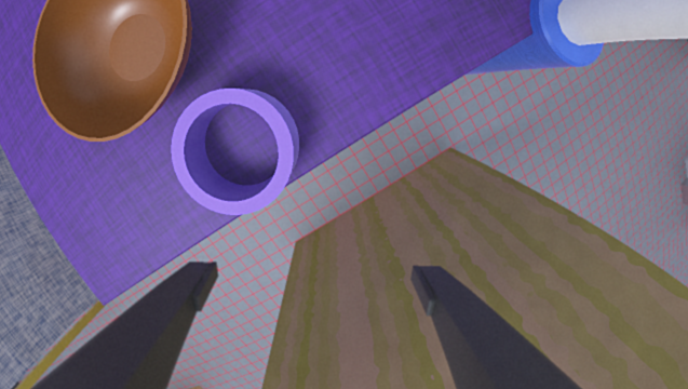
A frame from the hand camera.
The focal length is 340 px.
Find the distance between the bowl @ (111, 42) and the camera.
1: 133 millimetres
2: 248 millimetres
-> 2
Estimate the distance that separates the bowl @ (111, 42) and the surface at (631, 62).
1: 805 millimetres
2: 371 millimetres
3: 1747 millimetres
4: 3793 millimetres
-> 3
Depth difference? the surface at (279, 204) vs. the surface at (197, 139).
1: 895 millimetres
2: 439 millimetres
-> 1
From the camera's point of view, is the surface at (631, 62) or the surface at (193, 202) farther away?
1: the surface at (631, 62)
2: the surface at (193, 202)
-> 1
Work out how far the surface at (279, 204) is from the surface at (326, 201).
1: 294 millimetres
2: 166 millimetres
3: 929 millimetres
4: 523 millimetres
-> 2
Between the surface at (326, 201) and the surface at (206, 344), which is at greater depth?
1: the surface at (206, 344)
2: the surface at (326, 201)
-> 1
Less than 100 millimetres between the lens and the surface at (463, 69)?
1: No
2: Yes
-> 1
